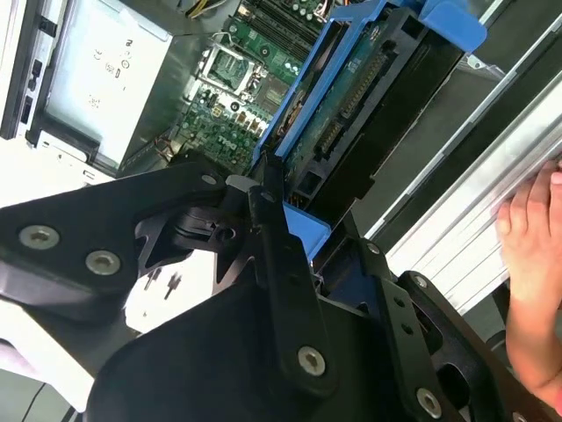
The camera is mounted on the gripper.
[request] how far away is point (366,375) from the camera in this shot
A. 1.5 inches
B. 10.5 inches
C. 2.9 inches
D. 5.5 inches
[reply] C
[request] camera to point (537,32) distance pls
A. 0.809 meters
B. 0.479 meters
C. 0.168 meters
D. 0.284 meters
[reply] D
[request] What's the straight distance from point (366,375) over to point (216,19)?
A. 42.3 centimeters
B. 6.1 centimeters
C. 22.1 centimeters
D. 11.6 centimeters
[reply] A
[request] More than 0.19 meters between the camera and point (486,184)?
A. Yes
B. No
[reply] A
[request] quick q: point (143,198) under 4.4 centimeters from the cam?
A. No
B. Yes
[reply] A
